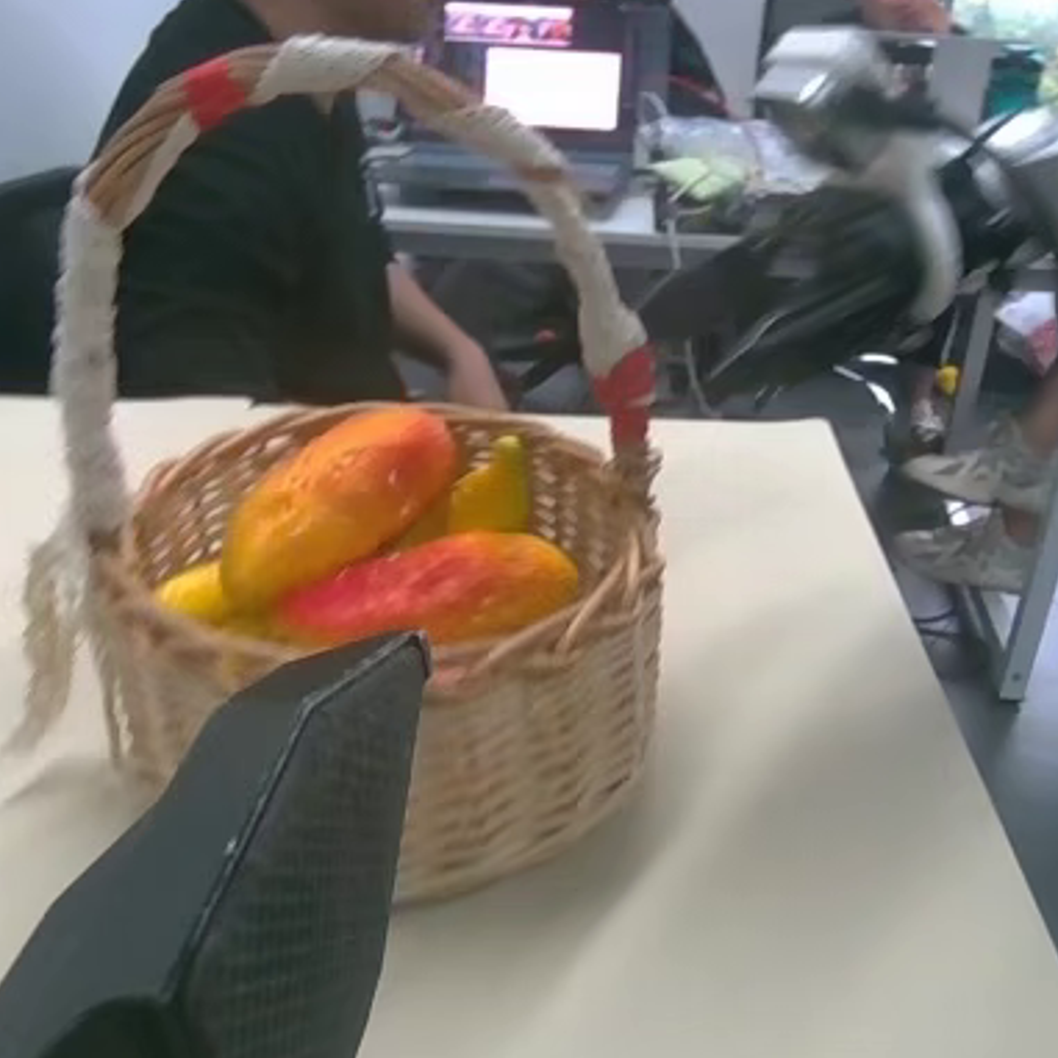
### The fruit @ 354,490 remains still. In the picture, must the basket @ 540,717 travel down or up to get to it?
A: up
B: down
A: up

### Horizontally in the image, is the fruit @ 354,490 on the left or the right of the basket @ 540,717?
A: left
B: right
A: left

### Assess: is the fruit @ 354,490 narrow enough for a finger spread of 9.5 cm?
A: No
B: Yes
B: Yes

